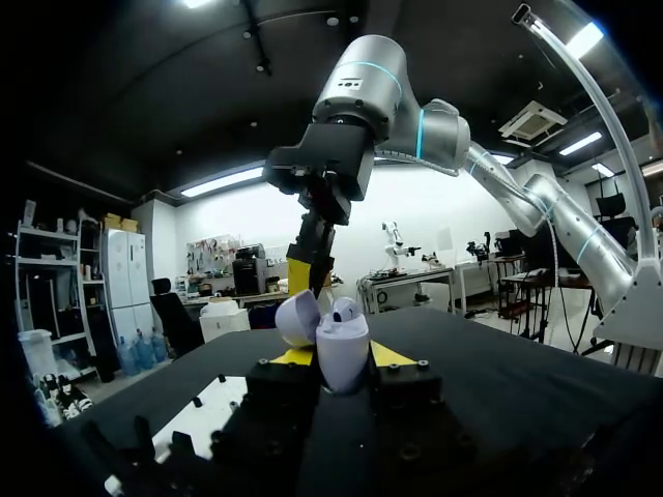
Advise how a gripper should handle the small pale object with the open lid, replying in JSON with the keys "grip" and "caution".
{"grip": "Hold the rounded lower body gently from both sides", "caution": "Avoid squeezing or bending the open lid, and keep it upright so nothing inside falls out"}
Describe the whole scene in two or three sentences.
A wide-angle view shows a workshop with a dark ceiling, bright strip lights and white walls. A large silver robot arm with light blue rings extends over a black table, where a small open lavender case sits near black and yellow gripper parts. Shelves, a white cabinet, water bottles and workbenches with other equipment fill the background.
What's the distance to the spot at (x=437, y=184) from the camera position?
3.28 m.
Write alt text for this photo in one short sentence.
A silver robot arm reaches over a black table toward a small lavender case in a workshop.
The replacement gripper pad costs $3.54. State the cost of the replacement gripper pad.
The replacement gripper pad costs $3.54.
